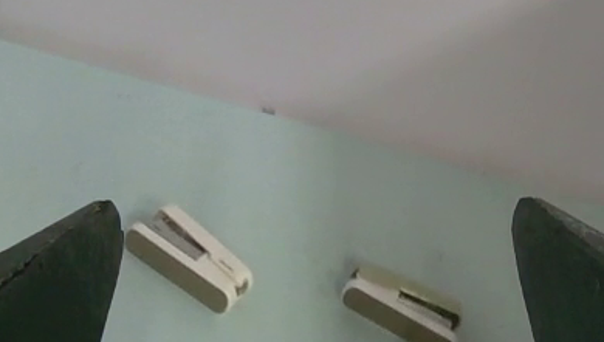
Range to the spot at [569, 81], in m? 0.761
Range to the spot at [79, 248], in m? 0.125
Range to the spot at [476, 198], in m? 0.779
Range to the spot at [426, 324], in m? 0.563
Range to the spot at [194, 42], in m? 0.724
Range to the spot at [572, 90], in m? 0.768
